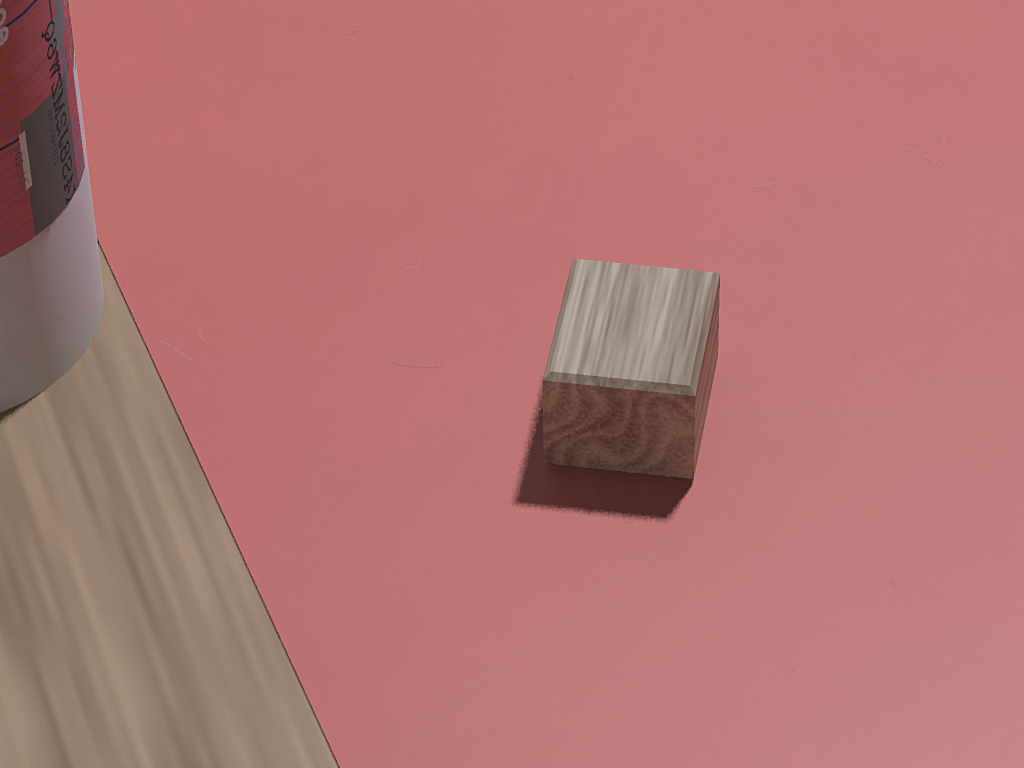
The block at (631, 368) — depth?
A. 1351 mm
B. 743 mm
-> B
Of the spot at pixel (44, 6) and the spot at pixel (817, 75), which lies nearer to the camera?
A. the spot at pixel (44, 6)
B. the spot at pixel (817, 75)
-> A
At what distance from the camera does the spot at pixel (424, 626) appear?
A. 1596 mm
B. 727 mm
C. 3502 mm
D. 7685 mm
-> B
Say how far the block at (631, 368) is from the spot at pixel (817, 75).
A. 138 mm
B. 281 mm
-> A
